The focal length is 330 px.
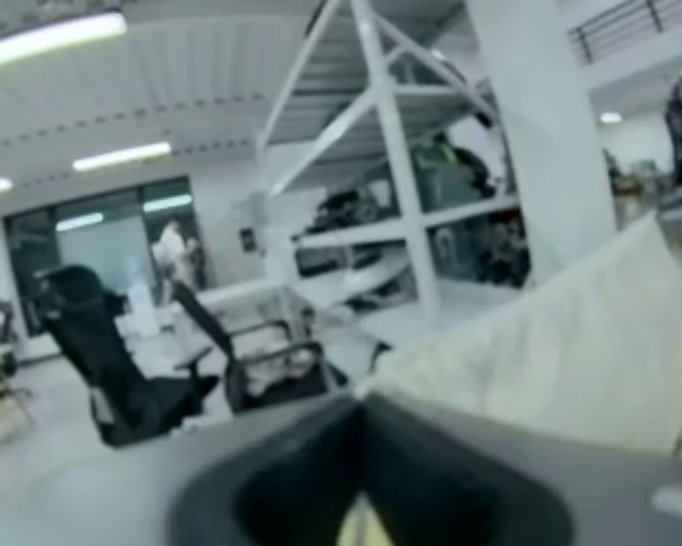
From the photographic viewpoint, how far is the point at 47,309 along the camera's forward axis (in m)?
1.10

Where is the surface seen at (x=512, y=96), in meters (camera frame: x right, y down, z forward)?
(0.570, -0.579, 0.930)

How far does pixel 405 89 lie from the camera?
0.94m

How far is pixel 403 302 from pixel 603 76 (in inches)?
256.48

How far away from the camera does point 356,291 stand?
1.55 m

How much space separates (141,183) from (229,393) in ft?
14.20

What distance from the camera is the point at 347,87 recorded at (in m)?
1.79

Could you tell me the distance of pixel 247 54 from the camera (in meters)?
2.78

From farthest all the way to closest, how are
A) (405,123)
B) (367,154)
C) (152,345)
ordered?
(152,345) > (367,154) > (405,123)

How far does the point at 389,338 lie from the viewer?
4.122 ft

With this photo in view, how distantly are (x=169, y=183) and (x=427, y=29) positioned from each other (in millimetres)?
4352

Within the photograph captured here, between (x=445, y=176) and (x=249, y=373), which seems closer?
(x=445, y=176)

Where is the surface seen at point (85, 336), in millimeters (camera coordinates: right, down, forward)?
(-1019, 276, 1163)

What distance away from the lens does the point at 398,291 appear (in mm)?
1577

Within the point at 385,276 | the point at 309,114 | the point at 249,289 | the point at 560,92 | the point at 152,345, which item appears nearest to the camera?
the point at 560,92

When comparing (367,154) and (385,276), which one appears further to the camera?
(367,154)

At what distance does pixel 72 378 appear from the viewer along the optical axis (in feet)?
11.41

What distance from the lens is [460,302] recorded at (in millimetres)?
1388

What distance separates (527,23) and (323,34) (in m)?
0.79

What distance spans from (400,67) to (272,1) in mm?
1721

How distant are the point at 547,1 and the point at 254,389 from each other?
6.220 feet

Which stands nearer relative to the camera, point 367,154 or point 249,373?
point 249,373

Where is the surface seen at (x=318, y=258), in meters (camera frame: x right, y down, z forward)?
(-0.372, -0.237, 5.554)
